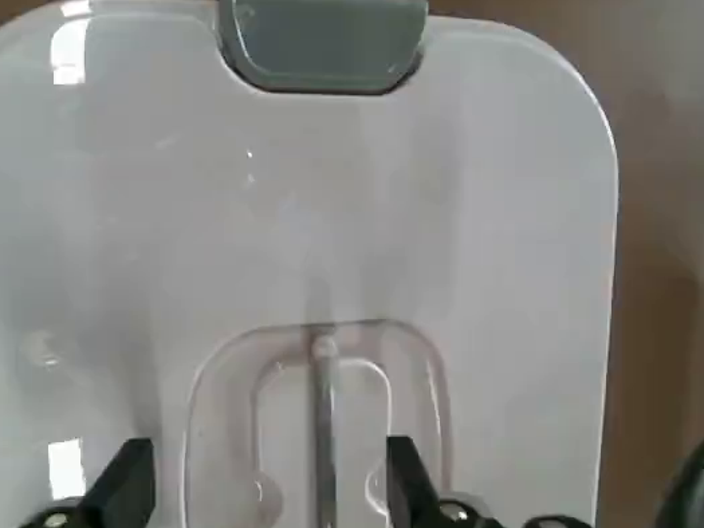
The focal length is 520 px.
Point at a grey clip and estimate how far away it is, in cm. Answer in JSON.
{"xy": [307, 40], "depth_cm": 15.6}
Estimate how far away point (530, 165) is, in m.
0.181
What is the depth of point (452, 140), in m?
0.174
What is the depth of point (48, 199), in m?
0.150
